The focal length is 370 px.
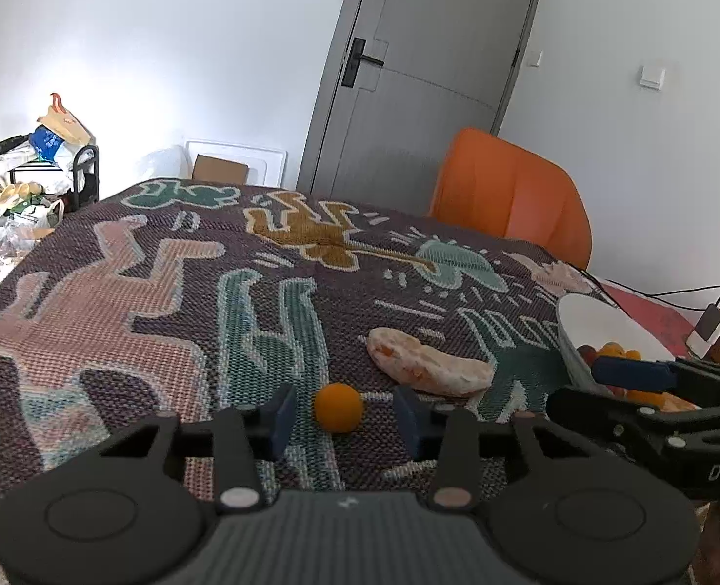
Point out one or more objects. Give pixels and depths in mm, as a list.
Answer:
- patterned tablecloth (156, 292): 215 mm
- small round orange fruit (338, 408): 162 mm
- peeled pomelo segment (427, 363): 202 mm
- grey door (400, 87): 1430 mm

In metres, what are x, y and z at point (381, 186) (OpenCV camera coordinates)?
(0.105, -0.504, 1.675)

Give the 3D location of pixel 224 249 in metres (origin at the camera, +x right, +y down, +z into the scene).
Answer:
(-0.112, -0.036, 0.285)

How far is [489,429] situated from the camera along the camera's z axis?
0.295 ft

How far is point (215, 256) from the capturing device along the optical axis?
0.272m

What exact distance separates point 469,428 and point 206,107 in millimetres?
1655

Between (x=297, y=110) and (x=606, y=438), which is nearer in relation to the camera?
(x=606, y=438)

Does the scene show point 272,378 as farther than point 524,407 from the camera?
No

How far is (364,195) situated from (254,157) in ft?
1.778

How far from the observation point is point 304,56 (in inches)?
50.86

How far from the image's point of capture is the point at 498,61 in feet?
4.595

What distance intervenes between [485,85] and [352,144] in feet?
2.369

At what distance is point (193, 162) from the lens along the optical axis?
55.80 inches

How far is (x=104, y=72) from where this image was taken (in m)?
1.107

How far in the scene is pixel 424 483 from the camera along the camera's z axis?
156 mm

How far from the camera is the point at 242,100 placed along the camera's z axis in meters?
1.350

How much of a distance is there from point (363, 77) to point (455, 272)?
4.482ft

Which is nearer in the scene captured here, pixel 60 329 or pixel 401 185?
pixel 60 329
